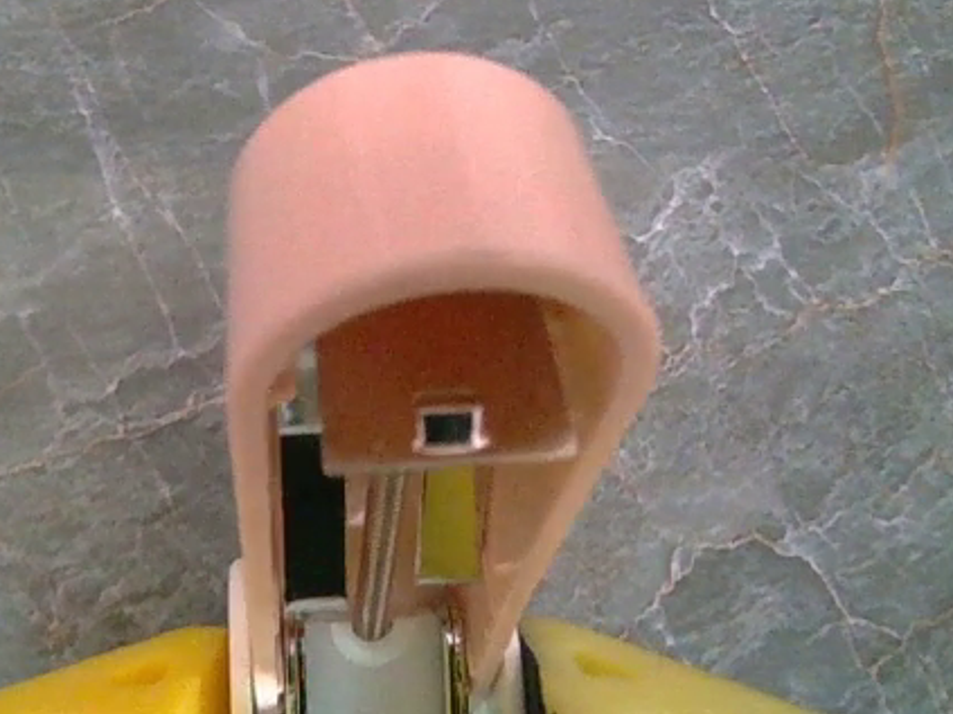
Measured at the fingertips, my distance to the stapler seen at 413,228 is 6.6 centimetres.
